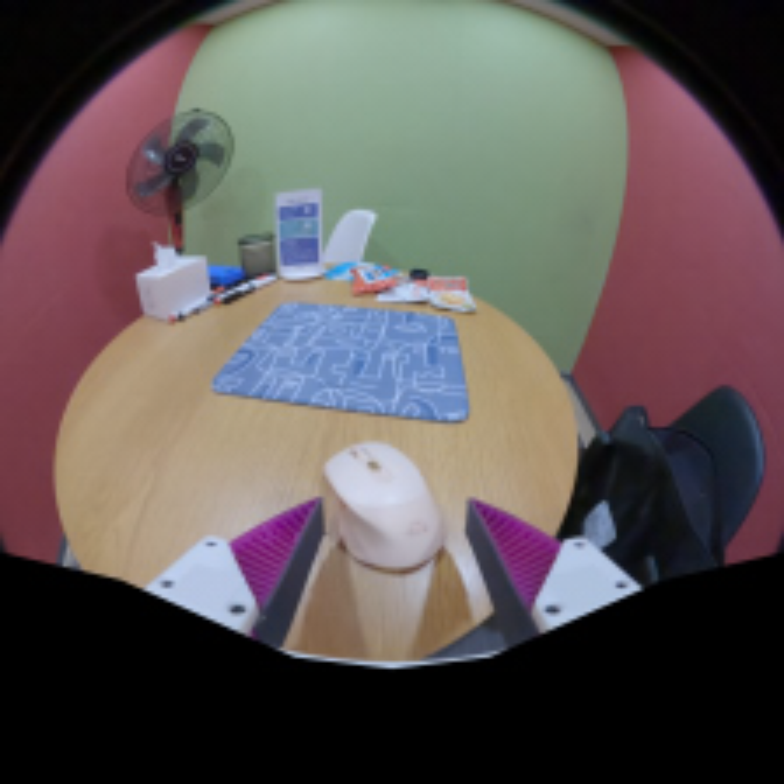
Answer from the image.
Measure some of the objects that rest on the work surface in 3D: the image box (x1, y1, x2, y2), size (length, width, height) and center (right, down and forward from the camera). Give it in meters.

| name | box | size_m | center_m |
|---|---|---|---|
| white computer mouse | [326, 441, 444, 570] | [0.098, 0.063, 0.041] | [-0.010, 0.081, 0.208] |

